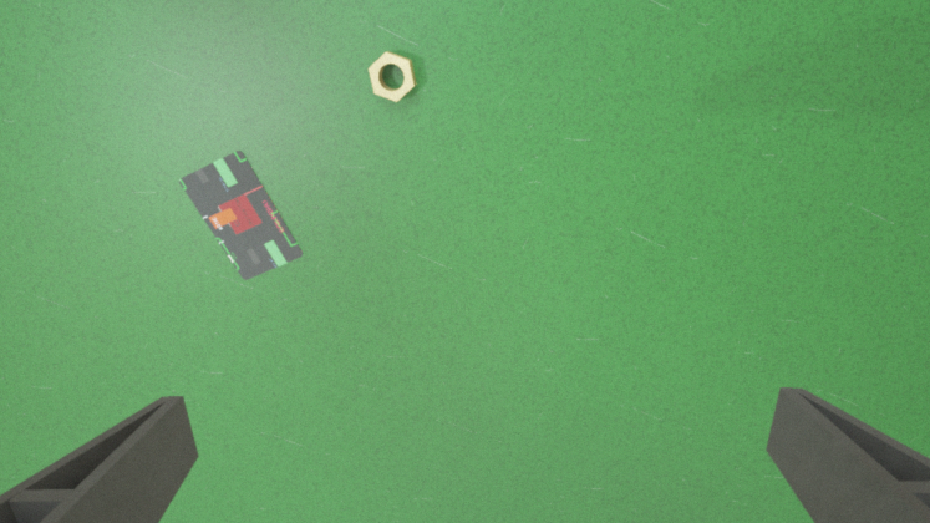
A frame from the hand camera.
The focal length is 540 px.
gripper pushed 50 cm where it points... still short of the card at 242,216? nope
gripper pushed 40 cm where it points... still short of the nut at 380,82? nope
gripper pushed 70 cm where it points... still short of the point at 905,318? nope
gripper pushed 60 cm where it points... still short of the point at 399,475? nope
